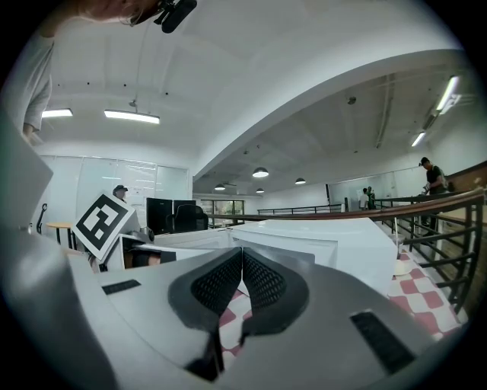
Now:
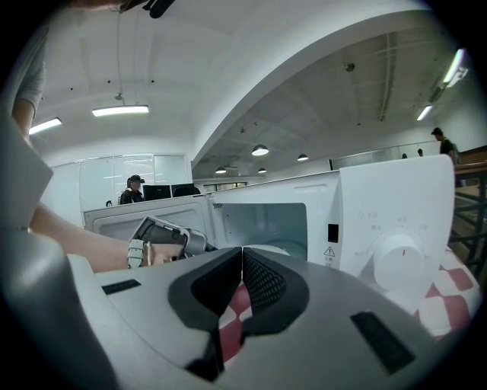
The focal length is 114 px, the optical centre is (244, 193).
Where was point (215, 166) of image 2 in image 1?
[215, 182]
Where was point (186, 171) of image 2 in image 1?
[187, 185]
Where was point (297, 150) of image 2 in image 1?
[295, 173]
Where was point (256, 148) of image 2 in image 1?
[257, 170]
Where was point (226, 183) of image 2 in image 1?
[223, 200]
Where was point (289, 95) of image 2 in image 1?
[292, 123]
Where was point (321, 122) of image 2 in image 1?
[320, 148]
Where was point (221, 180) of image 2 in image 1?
[219, 197]
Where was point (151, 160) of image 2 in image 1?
[154, 169]
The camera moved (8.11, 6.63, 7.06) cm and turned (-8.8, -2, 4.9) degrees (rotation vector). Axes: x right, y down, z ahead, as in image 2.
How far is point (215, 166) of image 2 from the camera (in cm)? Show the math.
Match in image 1: (215, 182)
Lens distortion: small
With the camera's turn undone = (215, 182) rotated by (8.8, 2, -4.9) degrees = (217, 167)
Parallax in x = 217 - 215 = 2 px, too small to triangulate
Depth: about 578.7 cm
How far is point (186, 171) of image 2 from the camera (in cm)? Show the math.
Match in image 1: (187, 185)
Lens distortion: small
With the camera's turn undone = (187, 185) rotated by (8.8, 2, -4.9) degrees = (190, 172)
Parallax in x = 190 - 186 = 4 px, too small to triangulate
Depth: about 320.5 cm
